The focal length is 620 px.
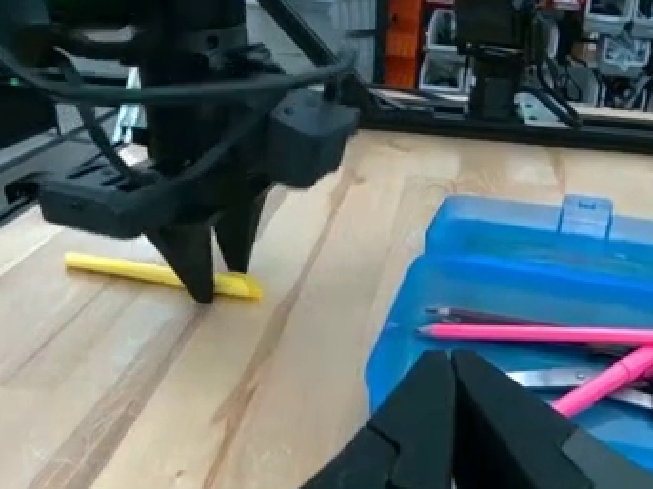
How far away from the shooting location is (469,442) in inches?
3.24

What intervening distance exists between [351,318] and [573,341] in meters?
0.124

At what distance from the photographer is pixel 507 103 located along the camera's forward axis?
645mm

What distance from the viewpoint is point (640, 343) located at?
0.295 metres

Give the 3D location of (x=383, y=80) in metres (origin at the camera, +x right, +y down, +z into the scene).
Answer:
(0.227, -0.632, 2.391)

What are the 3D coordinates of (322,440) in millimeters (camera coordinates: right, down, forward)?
(-1, 88, 274)

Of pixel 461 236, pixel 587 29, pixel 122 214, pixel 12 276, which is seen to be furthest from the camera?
pixel 587 29

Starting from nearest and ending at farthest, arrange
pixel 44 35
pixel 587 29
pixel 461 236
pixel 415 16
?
pixel 44 35, pixel 461 236, pixel 587 29, pixel 415 16

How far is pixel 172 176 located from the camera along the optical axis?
12.83 inches

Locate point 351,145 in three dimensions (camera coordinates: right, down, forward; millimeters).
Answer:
(26, -99, 620)

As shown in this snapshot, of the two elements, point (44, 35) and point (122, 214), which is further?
point (122, 214)

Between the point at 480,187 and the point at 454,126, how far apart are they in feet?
0.468

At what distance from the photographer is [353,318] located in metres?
0.356

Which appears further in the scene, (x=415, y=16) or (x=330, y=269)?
(x=415, y=16)

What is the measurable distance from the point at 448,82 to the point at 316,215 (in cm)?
170.7

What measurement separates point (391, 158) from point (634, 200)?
223 mm

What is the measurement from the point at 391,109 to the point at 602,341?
0.418 meters

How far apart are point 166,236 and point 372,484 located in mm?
290

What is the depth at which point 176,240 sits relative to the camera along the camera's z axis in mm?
338

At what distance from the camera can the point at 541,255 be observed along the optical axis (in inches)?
16.99

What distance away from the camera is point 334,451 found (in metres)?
0.267

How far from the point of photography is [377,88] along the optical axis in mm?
722

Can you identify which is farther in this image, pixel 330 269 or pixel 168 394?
pixel 330 269
